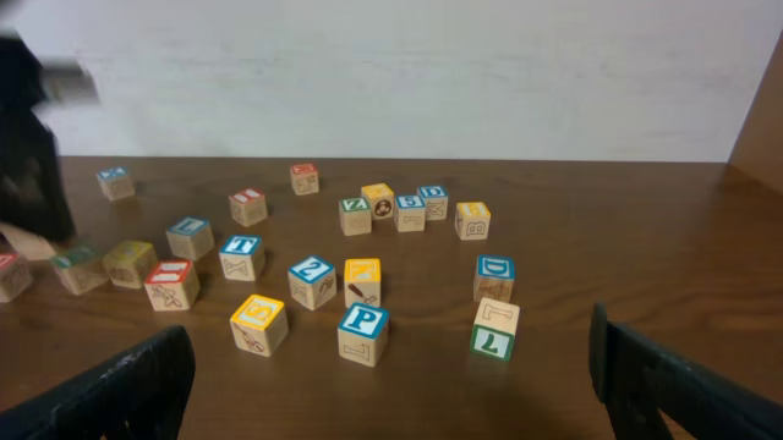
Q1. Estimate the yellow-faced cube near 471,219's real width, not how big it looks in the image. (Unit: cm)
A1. 3.7 cm

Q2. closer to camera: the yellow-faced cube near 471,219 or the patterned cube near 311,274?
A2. the patterned cube

